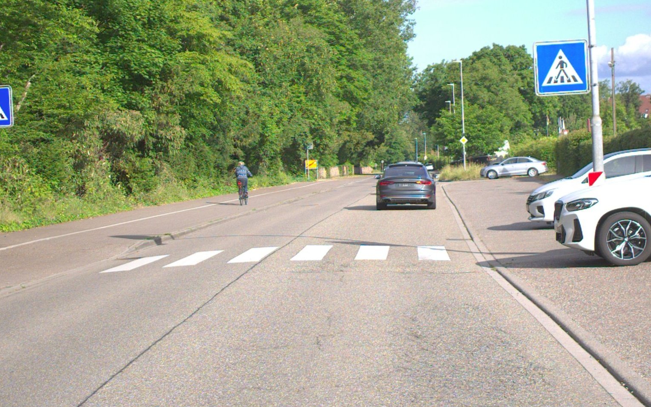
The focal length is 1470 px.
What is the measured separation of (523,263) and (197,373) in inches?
492

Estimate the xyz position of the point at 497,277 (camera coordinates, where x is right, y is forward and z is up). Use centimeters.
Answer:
(239, 2037, -102)

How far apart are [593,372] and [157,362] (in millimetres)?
3482

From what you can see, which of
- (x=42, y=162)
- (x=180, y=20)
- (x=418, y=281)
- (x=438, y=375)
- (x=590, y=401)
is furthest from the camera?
(x=180, y=20)

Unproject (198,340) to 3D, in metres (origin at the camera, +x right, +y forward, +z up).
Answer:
(-1.15, 13.25, -1.23)

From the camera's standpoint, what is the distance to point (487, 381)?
34.9 ft

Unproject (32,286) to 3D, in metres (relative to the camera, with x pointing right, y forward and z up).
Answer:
(-4.42, 22.16, -1.24)

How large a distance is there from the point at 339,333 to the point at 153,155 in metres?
47.9

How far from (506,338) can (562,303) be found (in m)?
3.14

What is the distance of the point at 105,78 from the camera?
52.8 meters

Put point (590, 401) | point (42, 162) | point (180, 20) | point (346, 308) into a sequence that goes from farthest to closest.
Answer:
point (180, 20) → point (42, 162) → point (346, 308) → point (590, 401)

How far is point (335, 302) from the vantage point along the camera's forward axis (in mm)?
16478

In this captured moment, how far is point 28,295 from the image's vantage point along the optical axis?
20.3 meters

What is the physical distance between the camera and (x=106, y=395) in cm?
1020

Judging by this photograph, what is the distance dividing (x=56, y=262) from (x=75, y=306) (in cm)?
929

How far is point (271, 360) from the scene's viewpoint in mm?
11747

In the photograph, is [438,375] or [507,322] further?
[507,322]

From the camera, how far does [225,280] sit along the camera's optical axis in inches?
814

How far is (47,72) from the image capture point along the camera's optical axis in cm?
4607

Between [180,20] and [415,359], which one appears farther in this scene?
[180,20]

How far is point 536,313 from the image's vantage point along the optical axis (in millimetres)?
15248

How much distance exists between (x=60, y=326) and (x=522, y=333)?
5.18 m

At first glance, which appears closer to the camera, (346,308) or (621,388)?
(621,388)
